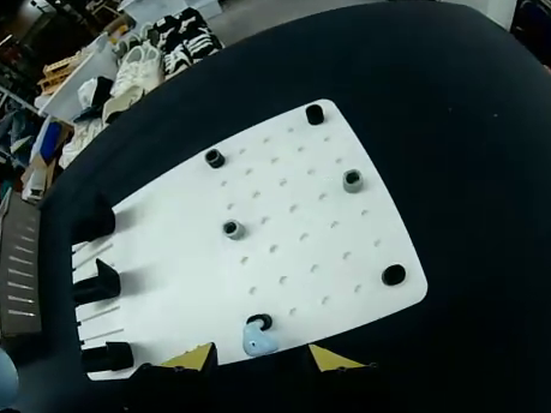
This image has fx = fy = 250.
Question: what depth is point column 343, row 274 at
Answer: 0.137 meters, roughly.

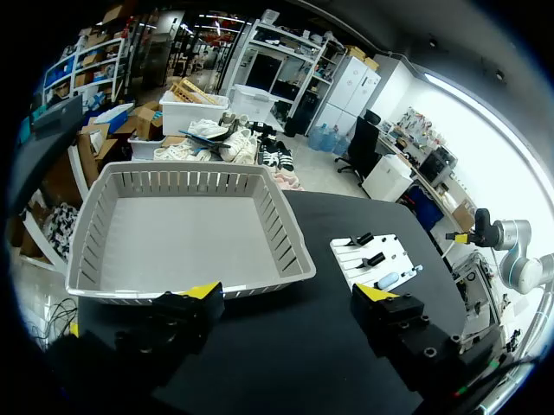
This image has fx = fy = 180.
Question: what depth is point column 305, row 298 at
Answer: 0.288 meters, roughly.

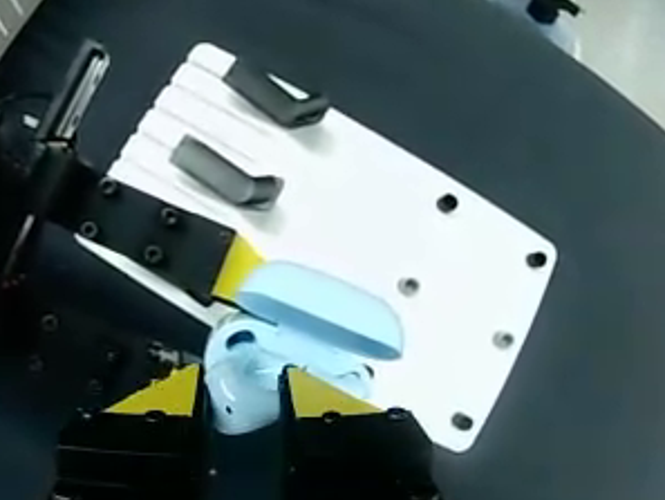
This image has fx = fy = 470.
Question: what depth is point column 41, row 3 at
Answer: 0.282 meters, roughly.

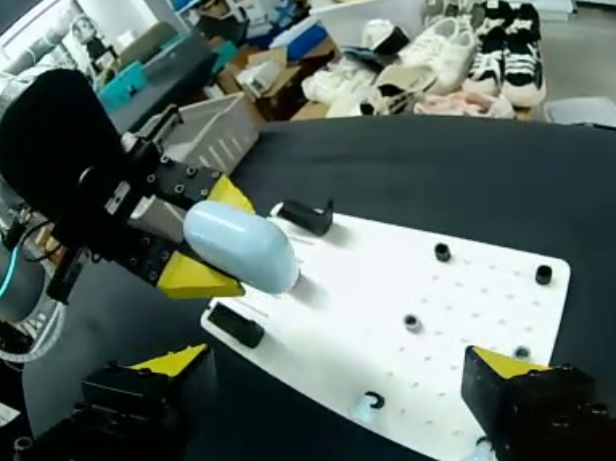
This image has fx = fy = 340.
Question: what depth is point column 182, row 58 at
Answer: 1.256 meters, roughly.

